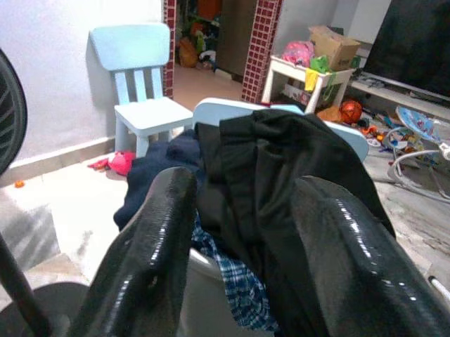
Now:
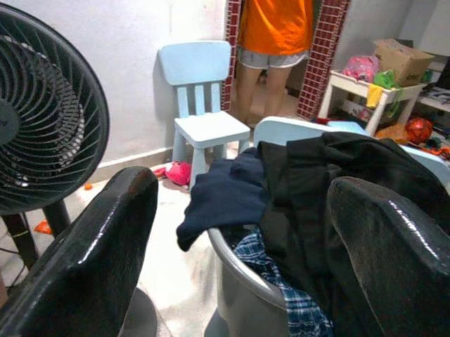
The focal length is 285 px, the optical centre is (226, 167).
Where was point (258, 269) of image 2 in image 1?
[197, 245]
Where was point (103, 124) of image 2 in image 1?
[18, 109]
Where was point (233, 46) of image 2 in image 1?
[172, 29]
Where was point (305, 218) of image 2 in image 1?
[238, 192]
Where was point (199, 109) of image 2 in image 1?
[140, 95]
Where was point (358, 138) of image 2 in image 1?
[284, 114]
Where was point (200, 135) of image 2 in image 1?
[143, 122]
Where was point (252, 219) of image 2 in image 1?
hidden
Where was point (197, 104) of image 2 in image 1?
[137, 91]
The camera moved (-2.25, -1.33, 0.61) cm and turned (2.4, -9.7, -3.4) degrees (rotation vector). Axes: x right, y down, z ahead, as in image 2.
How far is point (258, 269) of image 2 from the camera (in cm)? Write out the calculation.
In image 1: (197, 245)
Lens distortion: small
Corrected for the turn = (197, 245) rotated by (-2.4, 9.7, 3.4) degrees = (240, 257)
Parallax in x = 240 - 258 = -18 px
Pixels from centre = 240 - 226 = 14 px
Depth = (focal length * move right - pixels from centre * move ahead) / parallax = (285 * (-2.25) - 14 * 0.61) / (-18) = (-641.25 - 8.54) / (-18) = -649.79 / (-18) = 36.1 cm
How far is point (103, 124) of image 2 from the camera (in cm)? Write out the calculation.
In image 1: (18, 109)
Lens distortion: small
Corrected for the turn = (18, 109) rotated by (-2.4, 9.7, 3.4) degrees = (89, 117)
Parallax in x = 89 - 103 = -14 px
Pixels from centre = 89 - 226 = -137 px
Depth = (focal length * move right - pixels from centre * move ahead) / parallax = (285 * (-2.25) - (-137) * 0.61) / (-14) = (-641.25 - (-83.57)) / (-14) = -557.68 / (-14) = 39.8 cm
